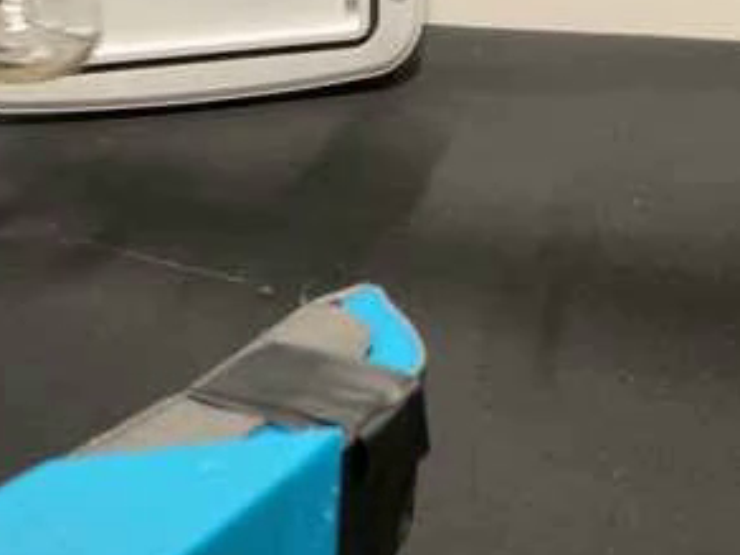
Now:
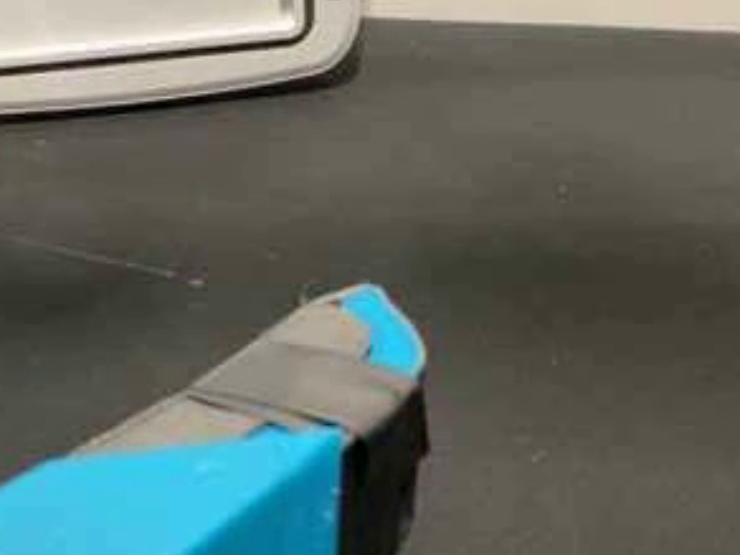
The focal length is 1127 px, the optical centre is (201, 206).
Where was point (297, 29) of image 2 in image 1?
[362, 30]
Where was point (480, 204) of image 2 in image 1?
[544, 207]
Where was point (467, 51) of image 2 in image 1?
[528, 54]
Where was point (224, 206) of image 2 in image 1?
[289, 206]
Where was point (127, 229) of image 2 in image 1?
[196, 227]
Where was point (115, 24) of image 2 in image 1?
[181, 25]
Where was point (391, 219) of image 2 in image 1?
[455, 221]
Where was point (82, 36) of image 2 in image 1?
[149, 37]
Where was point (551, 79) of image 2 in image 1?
[613, 83]
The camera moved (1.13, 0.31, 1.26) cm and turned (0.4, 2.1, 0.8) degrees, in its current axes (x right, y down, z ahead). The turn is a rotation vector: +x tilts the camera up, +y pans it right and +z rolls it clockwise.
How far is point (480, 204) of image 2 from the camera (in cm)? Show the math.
Match in image 1: (544, 207)
Lens distortion: small
Without the rotation = (544, 207) rotated by (-0.4, -2.1, -0.8) degrees = (499, 210)
Disparity in x = 499 - 480 = 19 px
Pixels from centre = 499 - 201 = 298 px
Depth = (focal length * move right - pixels from centre * move ahead) / disparity = (1127 * 1.13 - 298 * 1.26) / 19 = (1273.51 - 375.48) / 19 = 898.03 / 19 = 47.3 cm
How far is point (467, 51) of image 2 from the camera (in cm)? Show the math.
Match in image 1: (528, 54)
Lens distortion: small
Without the rotation = (528, 54) rotated by (-0.4, -2.1, -0.8) degrees = (481, 59)
Disparity in x = 481 - 467 = 14 px
Pixels from centre = 481 - 201 = 280 px
Depth = (focal length * move right - pixels from centre * move ahead) / disparity = (1127 * 1.13 - 280 * 1.26) / 14 = (1273.51 - 352.8) / 14 = 920.71 / 14 = 65.8 cm
